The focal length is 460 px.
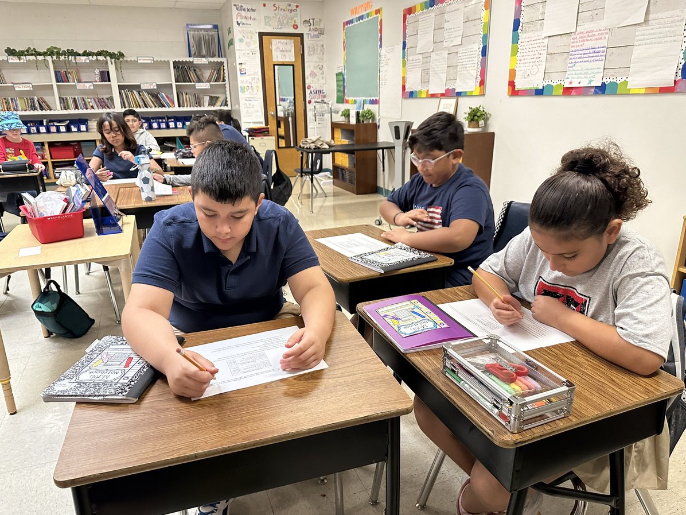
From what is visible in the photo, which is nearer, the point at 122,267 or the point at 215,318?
the point at 215,318

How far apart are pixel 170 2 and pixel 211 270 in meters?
7.71

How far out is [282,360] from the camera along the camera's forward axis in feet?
3.39

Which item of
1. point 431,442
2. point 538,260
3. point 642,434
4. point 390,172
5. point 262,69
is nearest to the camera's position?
point 642,434

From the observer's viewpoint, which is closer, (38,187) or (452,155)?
(452,155)

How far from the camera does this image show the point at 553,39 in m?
3.44

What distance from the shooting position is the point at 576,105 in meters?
3.35

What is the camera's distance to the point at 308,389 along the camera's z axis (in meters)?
0.97

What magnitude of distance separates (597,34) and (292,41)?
568 cm

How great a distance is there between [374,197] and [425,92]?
5.79ft

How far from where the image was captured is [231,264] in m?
1.28

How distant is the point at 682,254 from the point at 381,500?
2.16 m

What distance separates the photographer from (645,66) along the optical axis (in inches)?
111

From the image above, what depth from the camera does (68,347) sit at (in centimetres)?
264

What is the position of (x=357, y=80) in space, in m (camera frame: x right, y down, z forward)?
(0.22, -2.65, 6.88)

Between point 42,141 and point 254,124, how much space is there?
3328 mm

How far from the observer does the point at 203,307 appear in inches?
53.2

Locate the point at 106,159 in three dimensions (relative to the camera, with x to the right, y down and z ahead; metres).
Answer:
(-2.04, -0.85, 3.96)

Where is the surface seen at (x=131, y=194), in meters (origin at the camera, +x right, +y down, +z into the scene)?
(-1.49, -0.44, 3.22)

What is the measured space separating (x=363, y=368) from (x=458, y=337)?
260 millimetres

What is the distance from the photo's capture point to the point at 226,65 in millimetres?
8106

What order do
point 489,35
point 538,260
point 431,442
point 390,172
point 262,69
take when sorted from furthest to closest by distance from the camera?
point 262,69 > point 390,172 > point 489,35 > point 431,442 > point 538,260

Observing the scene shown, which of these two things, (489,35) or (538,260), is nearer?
(538,260)
